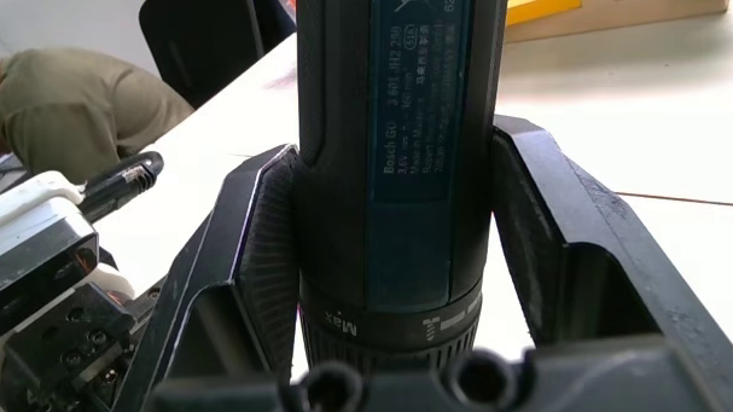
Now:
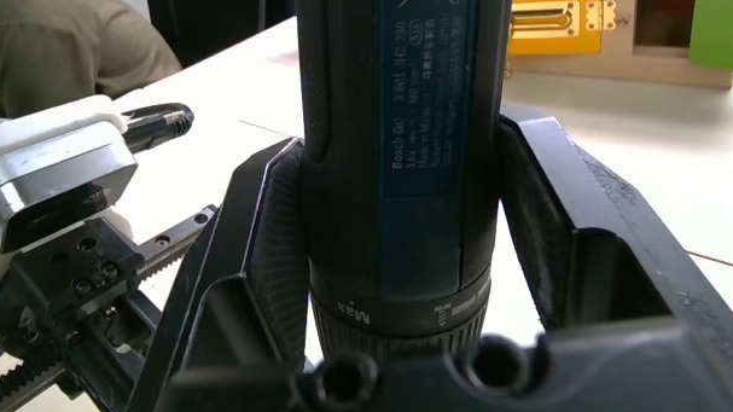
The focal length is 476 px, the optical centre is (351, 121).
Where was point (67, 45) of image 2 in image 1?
[81, 116]
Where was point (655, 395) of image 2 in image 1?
on the gripper
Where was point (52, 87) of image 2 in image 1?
[77, 159]
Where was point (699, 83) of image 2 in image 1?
[692, 13]
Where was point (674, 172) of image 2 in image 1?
[676, 114]
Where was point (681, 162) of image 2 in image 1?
[683, 102]
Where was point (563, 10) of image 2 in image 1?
out of view
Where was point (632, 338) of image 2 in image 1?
on the gripper
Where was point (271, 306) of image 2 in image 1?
on the gripper
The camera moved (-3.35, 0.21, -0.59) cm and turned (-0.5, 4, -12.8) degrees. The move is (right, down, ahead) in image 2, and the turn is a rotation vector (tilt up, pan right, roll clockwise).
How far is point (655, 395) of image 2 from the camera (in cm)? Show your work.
In image 1: it moves with the camera, so can't triangulate
Depth ≈ 4.1 cm
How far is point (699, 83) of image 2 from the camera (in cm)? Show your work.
In image 1: (692, 13)
Lens distortion: small
Without the rotation = (692, 13) rotated by (0.5, -4, 12.8) degrees = (659, 85)
Shift in x = 659 - 699 = -40 px
Pixels from centre = 659 - 351 = 308 px
Depth = (focal length * move right - pixels from centre * move ahead) / shift = (476 * (-3.35) - 308 * (-0.59)) / (-40) = (-1594.6 - (-181.72)) / (-40) = -1412.88 / (-40) = 35.3 cm
